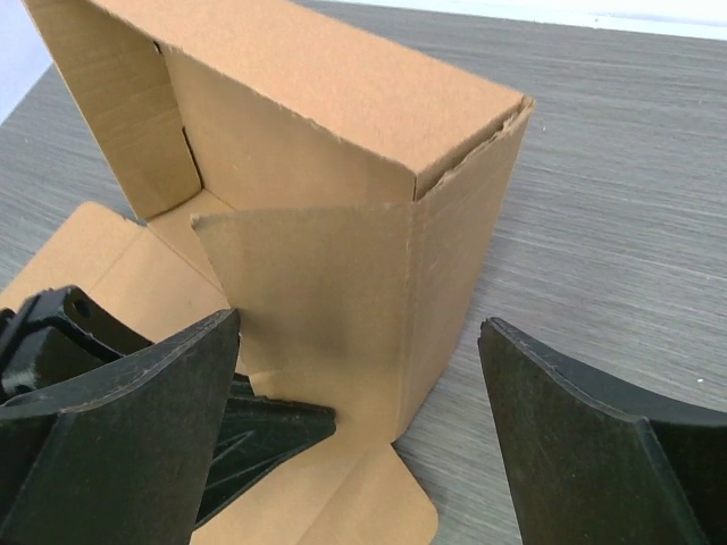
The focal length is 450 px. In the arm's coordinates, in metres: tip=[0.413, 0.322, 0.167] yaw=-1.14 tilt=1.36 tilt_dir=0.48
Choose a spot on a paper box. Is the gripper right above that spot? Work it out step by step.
Paper box: pixel (223, 99)
Going straight down, the gripper lands at: (373, 349)
Error right in the picture: about -0.095 m
Error up in the picture: about 0.167 m
Picture right, in the arm's axes = (cos(yaw), sin(yaw)) = (cos(-1.14), sin(-1.14)) = (0.418, -0.909)
Picture up, in the arm's axes = (-sin(yaw), cos(yaw)) = (0.909, 0.418)
Move = error right * picture right + error up * picture up = -0.095 * (0.418, -0.909) + 0.167 * (0.909, 0.418) = (0.112, 0.156) m
New position = tip + move = (0.413, 0.322) + (0.112, 0.156) = (0.525, 0.478) m
Length of the move = sqrt(0.112^2 + 0.156^2) = 0.192 m
Lined up (within 0.02 m)? 0.192 >= 0.02, so no
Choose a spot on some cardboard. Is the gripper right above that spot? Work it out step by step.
Cardboard: pixel (326, 499)
Going straight down, the gripper lands at: (373, 349)
Error right in the picture: about -0.054 m
Error up in the picture: about -0.052 m
Picture right, in the arm's axes = (cos(yaw), sin(yaw)) = (cos(-1.14), sin(-1.14)) = (0.418, -0.909)
Picture up, in the arm's axes = (-sin(yaw), cos(yaw)) = (0.909, 0.418)
Move = error right * picture right + error up * picture up = -0.054 * (0.418, -0.909) + (-0.052) * (0.909, 0.418) = (-0.070, 0.027) m
New position = tip + move = (0.413, 0.322) + (-0.070, 0.027) = (0.343, 0.349) m
Length of the move = sqrt((-0.070)^2 + 0.027^2) = 0.075 m
Lined up (within 0.02 m)? 0.075 >= 0.02, so no
